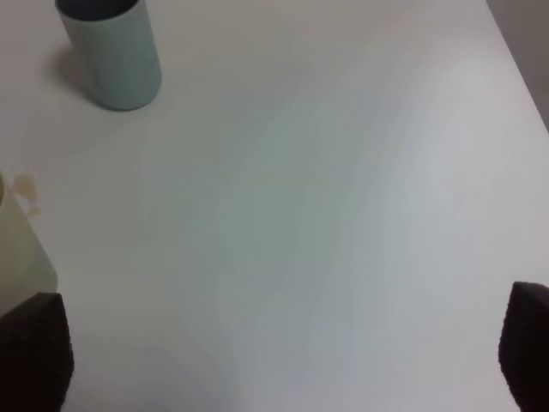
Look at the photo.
From where the picture was taken, the teal cup at <112, 51> is about 41 cm away.
The distance from the camera to the point at <368, 263> is 37 cm.
From where the picture was taken, the point at <256, 227> is about 39 cm away.
Seen from the camera, the point at <305, 27> lies at a depth of 55 cm.
The teal cup at <112, 51> and the point at <305, 27> sit about 22 cm from each other.
The point at <317, 217> lies at roughly 40 cm from the camera.
Of the point at <226, 133> and the point at <246, 243>, nearest the camera position is the point at <246, 243>.
